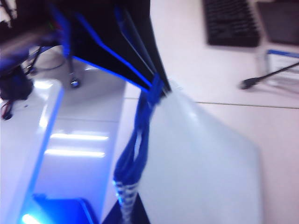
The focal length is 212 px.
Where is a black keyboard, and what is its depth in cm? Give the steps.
Pixel: (231, 20)
Edge pixels: (205, 23), (255, 23)
Apparent size = 255 − 205 = 50 px
True size ≈ 13.1 cm
Distance = focal length × true size / apparent size = 212 × 13.1 / 50 = 55.5 cm
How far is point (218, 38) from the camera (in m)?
0.550
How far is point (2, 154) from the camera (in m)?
0.374
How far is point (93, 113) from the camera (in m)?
1.496
